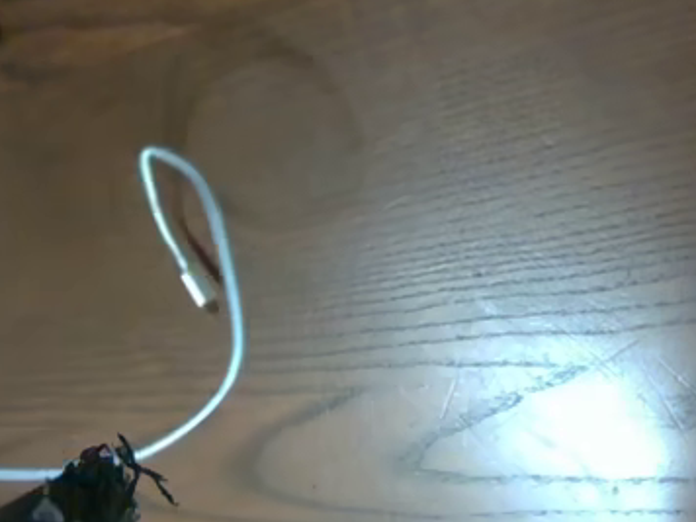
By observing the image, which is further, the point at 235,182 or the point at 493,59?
the point at 235,182

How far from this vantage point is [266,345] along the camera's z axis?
0.323 m

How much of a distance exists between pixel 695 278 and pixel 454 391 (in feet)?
0.389

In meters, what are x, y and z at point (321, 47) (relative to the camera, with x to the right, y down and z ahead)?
(-0.010, -0.087, 0.264)

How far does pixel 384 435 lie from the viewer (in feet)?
1.042

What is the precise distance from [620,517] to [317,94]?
24.1cm

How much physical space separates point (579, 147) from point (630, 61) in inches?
1.42

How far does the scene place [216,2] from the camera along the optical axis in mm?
273

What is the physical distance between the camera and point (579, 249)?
0.831 feet

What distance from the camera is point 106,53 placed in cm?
29.9

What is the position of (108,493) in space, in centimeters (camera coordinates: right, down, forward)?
(-3.4, 3.3, 9.5)

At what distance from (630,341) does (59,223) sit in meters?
0.282

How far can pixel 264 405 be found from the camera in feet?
1.104

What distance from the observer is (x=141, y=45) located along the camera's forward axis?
292mm

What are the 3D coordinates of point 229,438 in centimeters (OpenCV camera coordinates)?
(-6.3, 9.7, 35.3)

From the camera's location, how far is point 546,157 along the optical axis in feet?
0.809

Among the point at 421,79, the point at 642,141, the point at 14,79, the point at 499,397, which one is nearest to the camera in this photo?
the point at 642,141

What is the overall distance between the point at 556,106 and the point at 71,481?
0.692 feet

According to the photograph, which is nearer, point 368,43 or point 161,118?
point 368,43

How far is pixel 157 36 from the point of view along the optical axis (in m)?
0.287

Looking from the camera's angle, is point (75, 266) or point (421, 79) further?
point (75, 266)

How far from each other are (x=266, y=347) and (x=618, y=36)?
21.2 centimetres

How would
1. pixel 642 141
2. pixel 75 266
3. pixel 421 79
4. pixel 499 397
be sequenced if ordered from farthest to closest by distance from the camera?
pixel 75 266 → pixel 499 397 → pixel 421 79 → pixel 642 141
